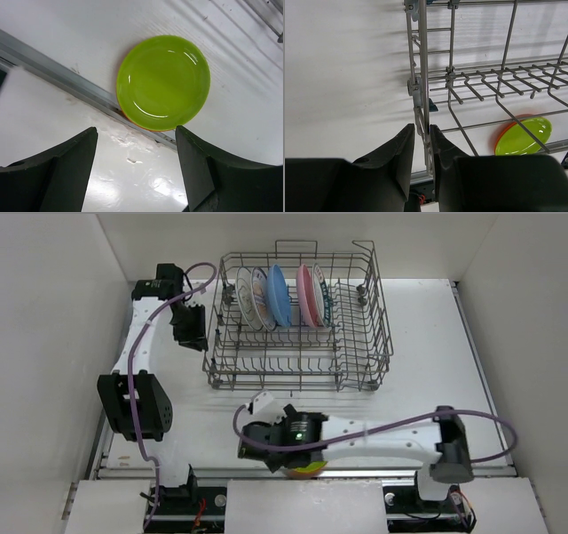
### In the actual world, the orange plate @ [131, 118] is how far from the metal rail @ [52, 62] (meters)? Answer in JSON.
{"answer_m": 0.145}

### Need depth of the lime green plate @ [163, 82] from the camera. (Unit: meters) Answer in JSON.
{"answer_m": 0.281}

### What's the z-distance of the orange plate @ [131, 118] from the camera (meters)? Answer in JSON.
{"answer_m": 0.281}

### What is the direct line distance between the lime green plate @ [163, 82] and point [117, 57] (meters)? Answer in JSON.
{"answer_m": 0.082}

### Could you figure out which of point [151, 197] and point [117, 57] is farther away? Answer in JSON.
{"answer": "point [151, 197]"}

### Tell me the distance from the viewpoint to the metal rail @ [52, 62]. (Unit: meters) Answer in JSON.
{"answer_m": 0.255}

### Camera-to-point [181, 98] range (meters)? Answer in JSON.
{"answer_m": 0.293}

